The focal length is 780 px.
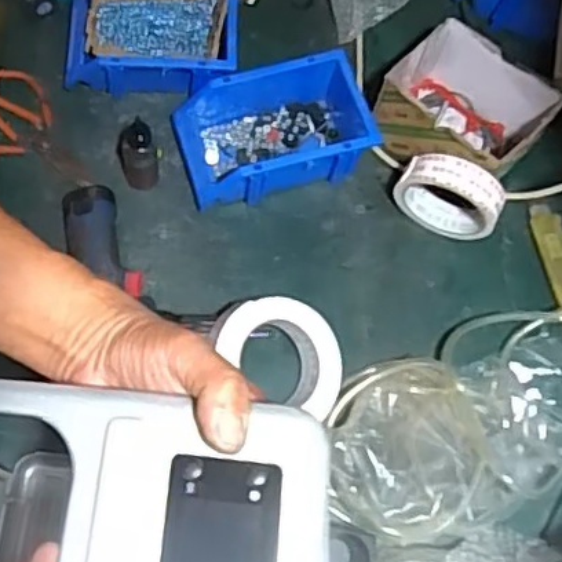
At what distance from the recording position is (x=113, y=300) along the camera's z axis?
0.428 metres

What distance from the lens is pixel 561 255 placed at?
80.0cm

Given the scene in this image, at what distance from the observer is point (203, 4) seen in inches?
31.05

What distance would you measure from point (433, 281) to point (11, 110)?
18.68 inches

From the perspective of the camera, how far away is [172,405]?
387 mm

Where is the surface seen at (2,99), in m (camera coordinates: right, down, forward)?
(-0.305, -0.198, 0.798)

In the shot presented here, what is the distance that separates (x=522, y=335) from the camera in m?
0.760

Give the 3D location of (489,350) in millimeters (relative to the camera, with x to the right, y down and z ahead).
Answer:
(186, 60, 769)

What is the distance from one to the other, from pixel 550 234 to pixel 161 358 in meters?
0.531

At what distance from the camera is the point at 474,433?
70.5 centimetres

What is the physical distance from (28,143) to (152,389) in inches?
19.59

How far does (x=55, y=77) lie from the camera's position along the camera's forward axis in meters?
0.904

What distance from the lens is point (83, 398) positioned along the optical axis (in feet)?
1.275

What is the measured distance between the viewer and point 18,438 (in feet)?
2.251

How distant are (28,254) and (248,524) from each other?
181mm

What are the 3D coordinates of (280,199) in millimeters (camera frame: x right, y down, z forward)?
(-4, -87, 813)

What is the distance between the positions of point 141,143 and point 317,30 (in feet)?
0.936

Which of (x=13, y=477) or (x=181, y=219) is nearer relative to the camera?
(x=13, y=477)

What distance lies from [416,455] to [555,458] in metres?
0.114
